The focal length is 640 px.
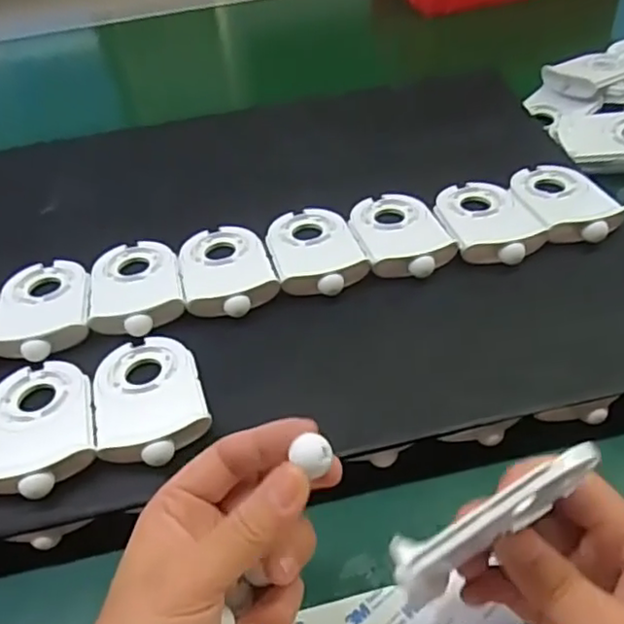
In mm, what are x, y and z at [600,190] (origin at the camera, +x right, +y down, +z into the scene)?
(203, -85, 453)

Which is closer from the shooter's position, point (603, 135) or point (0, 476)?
point (0, 476)

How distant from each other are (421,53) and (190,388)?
0.614m

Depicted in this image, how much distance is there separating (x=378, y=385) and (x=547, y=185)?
8.51 inches

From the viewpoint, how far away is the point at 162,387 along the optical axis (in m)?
0.360

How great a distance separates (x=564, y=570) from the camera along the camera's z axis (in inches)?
9.50

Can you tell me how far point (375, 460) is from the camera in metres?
0.346

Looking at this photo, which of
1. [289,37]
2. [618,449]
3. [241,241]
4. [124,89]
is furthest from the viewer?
[124,89]

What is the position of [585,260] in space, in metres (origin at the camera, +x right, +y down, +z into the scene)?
(0.180, -0.034, 0.425)

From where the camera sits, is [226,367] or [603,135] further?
[603,135]

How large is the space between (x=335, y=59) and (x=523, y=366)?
1.080m

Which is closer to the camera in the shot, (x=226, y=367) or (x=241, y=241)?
(x=226, y=367)

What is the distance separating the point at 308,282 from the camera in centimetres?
40.7

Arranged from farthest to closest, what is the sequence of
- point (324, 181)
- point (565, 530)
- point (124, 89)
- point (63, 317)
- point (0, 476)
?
point (124, 89) > point (324, 181) > point (63, 317) > point (0, 476) > point (565, 530)

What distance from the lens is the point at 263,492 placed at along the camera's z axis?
0.771ft

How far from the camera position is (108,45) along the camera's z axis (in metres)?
1.827

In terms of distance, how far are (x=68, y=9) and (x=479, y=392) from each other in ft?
5.736

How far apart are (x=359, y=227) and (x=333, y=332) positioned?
8.9 centimetres

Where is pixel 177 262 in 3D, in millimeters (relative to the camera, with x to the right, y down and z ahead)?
(-90, -33, 432)

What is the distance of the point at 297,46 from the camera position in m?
1.322

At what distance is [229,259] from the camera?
43.4 cm

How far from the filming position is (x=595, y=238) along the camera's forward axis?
1.385ft

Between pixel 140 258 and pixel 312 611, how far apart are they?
25.5 centimetres
